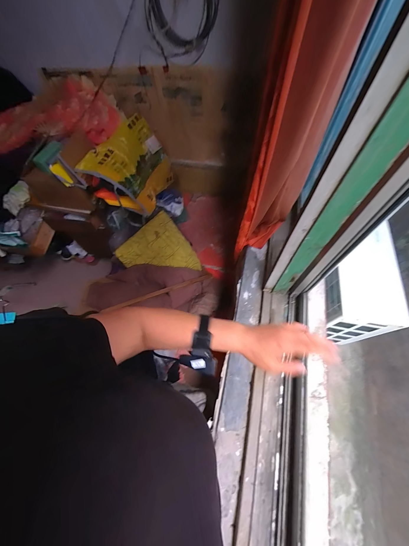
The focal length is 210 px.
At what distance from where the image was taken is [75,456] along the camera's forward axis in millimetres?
209

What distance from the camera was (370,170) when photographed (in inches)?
14.10

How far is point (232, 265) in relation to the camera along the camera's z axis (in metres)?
1.485

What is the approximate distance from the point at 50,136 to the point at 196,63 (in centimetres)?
94.0

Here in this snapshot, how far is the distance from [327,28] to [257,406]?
3.143 feet

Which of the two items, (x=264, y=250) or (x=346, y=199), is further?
(x=264, y=250)

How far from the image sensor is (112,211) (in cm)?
143.9

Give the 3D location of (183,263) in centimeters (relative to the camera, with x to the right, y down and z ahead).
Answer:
(-14.3, -6.6, 142.2)

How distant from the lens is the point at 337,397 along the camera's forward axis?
1694 millimetres

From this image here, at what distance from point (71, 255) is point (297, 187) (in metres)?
2.015

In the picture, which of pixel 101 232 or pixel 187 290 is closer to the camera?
pixel 187 290

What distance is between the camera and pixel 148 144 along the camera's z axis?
4.416 feet

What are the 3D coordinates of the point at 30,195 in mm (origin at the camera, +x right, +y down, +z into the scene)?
(-1123, -501, 1379)

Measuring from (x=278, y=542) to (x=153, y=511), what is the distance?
28.22 inches

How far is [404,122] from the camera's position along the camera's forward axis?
0.290m

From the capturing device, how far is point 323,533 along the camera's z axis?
60.6 centimetres

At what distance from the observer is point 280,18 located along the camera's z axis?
1.505ft

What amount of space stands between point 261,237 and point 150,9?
1.335 m

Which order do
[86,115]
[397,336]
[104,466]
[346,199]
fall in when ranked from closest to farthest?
[104,466]
[346,199]
[86,115]
[397,336]

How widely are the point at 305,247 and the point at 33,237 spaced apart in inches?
70.05

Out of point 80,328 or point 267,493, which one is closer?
point 80,328

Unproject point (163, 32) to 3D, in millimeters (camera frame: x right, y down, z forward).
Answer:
(-226, -1340, 1191)

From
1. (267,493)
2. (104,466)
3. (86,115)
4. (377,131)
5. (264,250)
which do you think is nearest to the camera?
(104,466)
